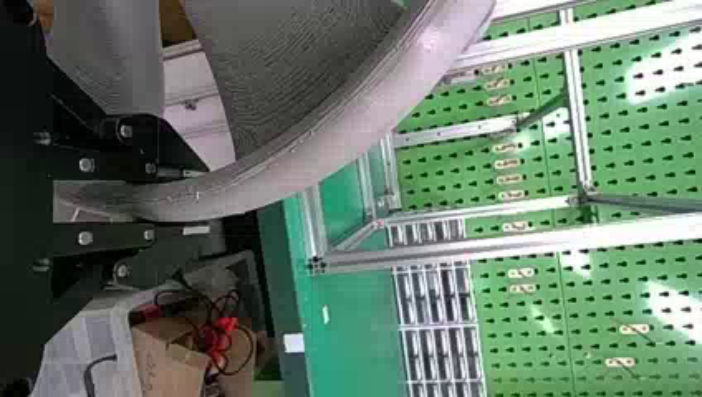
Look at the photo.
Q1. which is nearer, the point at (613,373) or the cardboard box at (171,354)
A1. cardboard box at (171,354)

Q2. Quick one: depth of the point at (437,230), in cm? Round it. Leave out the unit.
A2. 102

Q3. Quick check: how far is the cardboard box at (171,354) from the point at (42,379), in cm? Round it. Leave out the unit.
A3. 36

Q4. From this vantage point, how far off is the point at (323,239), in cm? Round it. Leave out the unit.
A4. 40

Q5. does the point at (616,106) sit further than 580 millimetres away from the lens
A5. yes

